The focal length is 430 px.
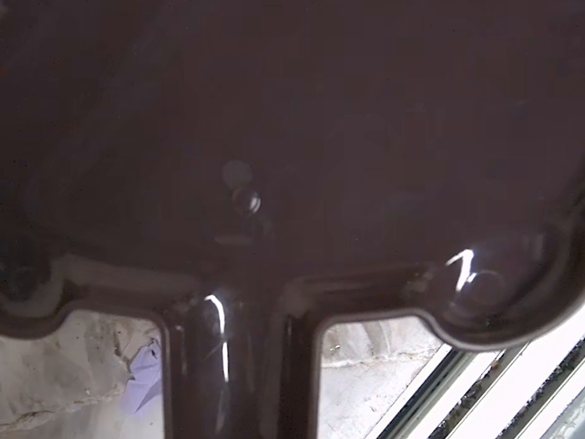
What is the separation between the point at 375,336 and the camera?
10.72 inches

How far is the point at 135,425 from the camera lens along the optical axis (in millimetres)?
258

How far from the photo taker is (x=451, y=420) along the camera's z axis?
0.27 meters

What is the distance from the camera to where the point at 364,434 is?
26.3 centimetres

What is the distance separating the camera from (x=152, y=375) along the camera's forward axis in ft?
0.85

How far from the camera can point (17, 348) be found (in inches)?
10.37

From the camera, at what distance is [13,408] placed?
0.26 meters

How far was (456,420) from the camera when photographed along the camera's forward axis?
0.27m

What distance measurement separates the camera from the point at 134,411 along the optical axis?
25.8 cm
